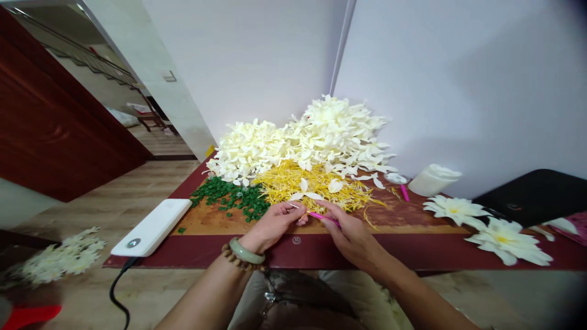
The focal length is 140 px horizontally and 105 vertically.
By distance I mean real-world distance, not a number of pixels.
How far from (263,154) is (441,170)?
457mm

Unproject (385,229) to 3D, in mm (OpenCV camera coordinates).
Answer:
(208, 182, 303)

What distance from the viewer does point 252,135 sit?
18.18 inches

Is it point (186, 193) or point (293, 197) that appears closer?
point (293, 197)

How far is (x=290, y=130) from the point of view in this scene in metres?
0.501

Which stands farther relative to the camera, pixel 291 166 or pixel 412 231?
pixel 291 166

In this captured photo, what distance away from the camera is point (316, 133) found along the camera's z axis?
19.62 inches

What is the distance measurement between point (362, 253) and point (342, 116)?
1.335ft

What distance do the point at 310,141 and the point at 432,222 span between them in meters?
0.392

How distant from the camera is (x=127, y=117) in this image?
364.1 cm

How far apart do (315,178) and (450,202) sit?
0.310m

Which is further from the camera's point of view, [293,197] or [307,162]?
[307,162]

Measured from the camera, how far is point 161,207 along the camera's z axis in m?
0.345

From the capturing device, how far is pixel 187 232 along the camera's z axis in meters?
0.317

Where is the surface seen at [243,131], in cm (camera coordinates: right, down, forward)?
(-14.1, -14.4, 46.2)

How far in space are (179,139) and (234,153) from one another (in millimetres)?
3975

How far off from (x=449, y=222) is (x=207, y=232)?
527mm

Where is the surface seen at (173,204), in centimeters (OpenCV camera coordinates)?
(-27.8, 13.0, 35.1)

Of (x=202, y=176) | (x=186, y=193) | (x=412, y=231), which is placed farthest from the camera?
(x=202, y=176)

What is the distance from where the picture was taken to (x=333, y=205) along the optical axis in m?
0.239

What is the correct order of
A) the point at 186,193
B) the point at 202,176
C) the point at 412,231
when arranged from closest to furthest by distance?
1. the point at 412,231
2. the point at 186,193
3. the point at 202,176

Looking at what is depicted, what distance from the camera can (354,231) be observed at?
0.685ft

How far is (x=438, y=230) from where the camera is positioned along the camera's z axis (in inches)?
11.73
